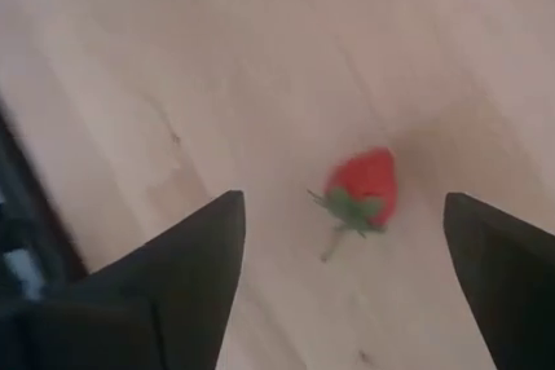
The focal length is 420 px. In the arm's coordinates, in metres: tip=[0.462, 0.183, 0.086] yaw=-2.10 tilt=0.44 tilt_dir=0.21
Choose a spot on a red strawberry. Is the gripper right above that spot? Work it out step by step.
Red strawberry: at (362, 194)
Going straight down, the gripper lands at: (393, 178)
Offset right in the image ≈ -0.011 m
Offset up in the image ≈ -0.007 m
Image right, in the arm's axes = (cos(yaw), sin(yaw)) = (cos(-2.10), sin(-2.10)) = (-0.505, -0.863)
Image up, in the arm's axes = (-sin(yaw), cos(yaw)) = (0.863, -0.505)
Move = offset right × image right + offset up × image up = -0.011 × (-0.505, -0.863) + (-0.007) × (0.863, -0.505) = (0.000, 0.013) m
Target = tip + move = (0.462, 0.183) + (0.000, 0.013) = (0.462, 0.196) m
Distance to move = √(0.000² + 0.013²) = 0.013 m
Lined up (within 0.02 m)? 0.013 < 0.02, so yes
